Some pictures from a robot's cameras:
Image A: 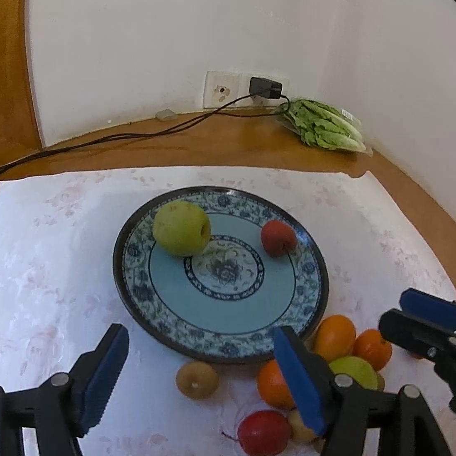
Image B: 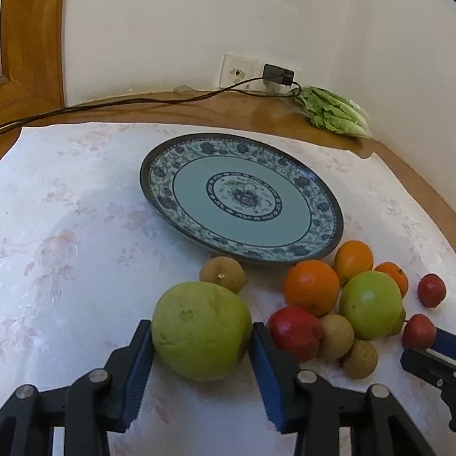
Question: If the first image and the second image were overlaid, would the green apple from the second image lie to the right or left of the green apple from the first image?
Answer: right

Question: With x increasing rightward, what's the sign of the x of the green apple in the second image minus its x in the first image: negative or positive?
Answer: positive

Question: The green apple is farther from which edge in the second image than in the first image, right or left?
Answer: left

